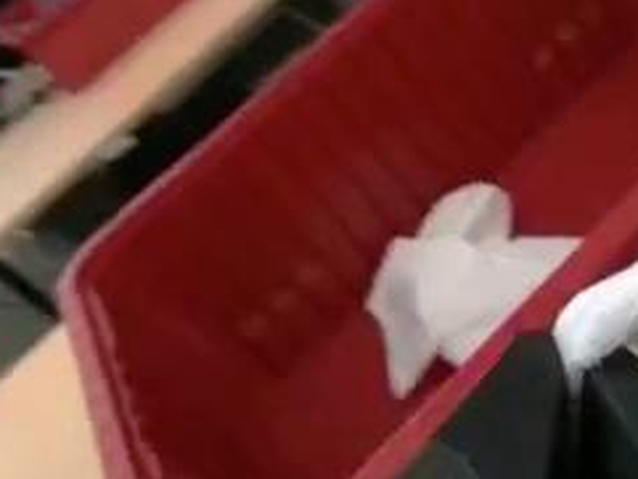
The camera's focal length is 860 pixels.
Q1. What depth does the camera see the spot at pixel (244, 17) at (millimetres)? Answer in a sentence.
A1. It's roughly 1753 mm from the lens.

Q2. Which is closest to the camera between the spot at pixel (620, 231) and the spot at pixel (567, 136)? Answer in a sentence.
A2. It looks like the spot at pixel (620, 231) is nearer.

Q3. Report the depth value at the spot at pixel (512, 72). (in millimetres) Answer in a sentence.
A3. The depth is 722 mm.

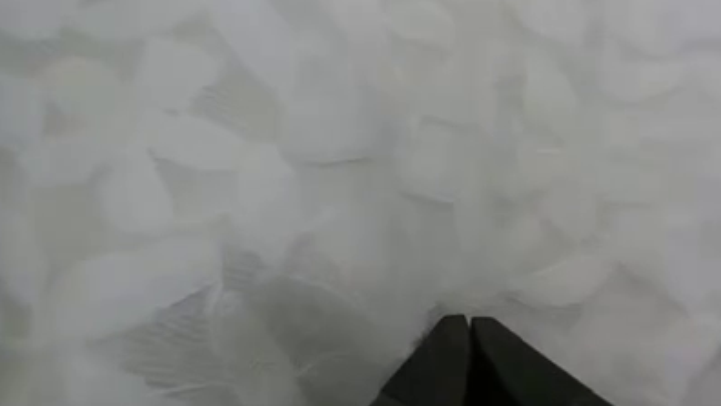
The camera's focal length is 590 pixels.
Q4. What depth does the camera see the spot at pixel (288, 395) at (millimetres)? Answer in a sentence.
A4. It's roughly 111 mm from the lens.

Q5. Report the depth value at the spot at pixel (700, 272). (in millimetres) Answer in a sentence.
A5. The depth is 131 mm.

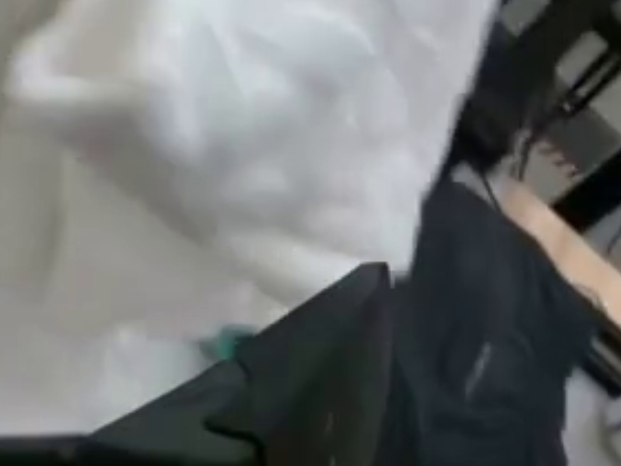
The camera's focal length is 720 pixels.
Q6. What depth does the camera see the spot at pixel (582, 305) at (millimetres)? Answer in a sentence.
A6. It's roughly 569 mm from the lens.

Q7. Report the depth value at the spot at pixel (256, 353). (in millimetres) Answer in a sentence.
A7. The depth is 78 mm.

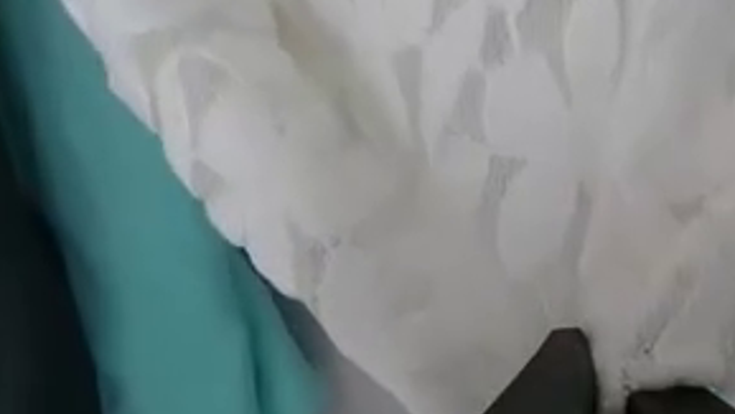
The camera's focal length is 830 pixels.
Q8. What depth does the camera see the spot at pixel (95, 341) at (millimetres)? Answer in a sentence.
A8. It's roughly 243 mm from the lens.

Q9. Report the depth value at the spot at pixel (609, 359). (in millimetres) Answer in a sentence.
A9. The depth is 90 mm.

